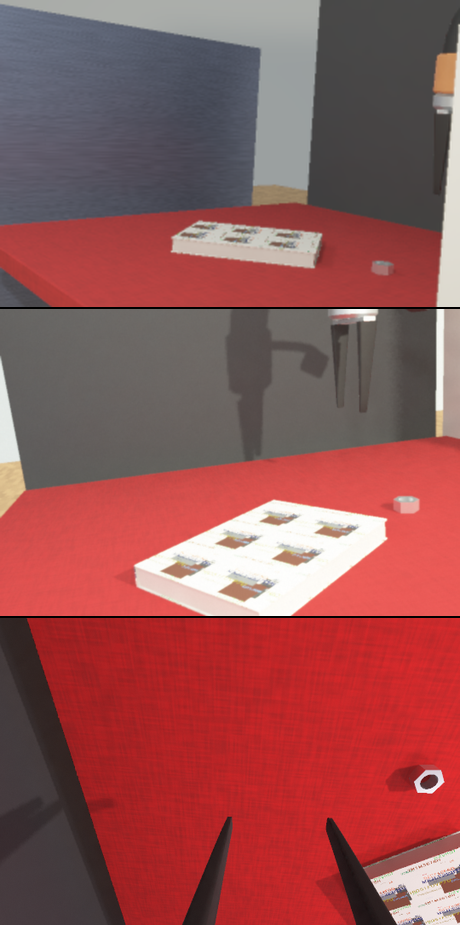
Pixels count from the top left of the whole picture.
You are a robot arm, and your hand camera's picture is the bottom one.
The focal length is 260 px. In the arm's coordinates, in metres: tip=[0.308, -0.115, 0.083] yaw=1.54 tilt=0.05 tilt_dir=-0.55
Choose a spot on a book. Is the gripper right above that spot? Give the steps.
Book: at (438, 897)
Where the gripper would land: (277, 760)
Offset right in the image ≈ 0.213 m
Offset up in the image ≈ -0.177 m
Image right, in the arm's axes = (cos(yaw), sin(yaw)) = (cos(1.54), sin(1.54)) = (0.031, 1.000)
Image up, in the arm's axes = (-sin(yaw), cos(yaw)) = (-1.000, 0.031)
Move = offset right × image right + offset up × image up = 0.213 × (0.031, 1.000) + (-0.177) × (-1.000, 0.031) = (0.184, 0.208) m
Target = tip + move = (0.308, -0.115) + (0.184, 0.208) = (0.492, 0.093) m
Length of the move = √(0.184² + 0.208²) = 0.278 m
Lined up (within 0.02 m)? 0.278 ≥ 0.02, so no
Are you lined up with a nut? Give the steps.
Nut: at (429, 783)
Where the gripper would land: (277, 760)
Offset right in the image ≈ 0.160 m
Offset up in the image ≈ -0.020 m
Image right, in the arm's axes = (cos(yaw), sin(yaw)) = (cos(1.54), sin(1.54)) = (0.031, 1.000)
Image up, in the arm's axes = (-sin(yaw), cos(yaw)) = (-1.000, 0.031)
Move = offset right × image right + offset up × image up = 0.160 × (0.031, 1.000) + (-0.020) × (-1.000, 0.031) = (0.025, 0.159) m
Target = tip + move = (0.308, -0.115) + (0.025, 0.159) = (0.333, 0.044) m
Length of the move = √(0.025² + 0.159²) = 0.161 m
Lined up (within 0.02 m)? 0.161 ≥ 0.02, so no
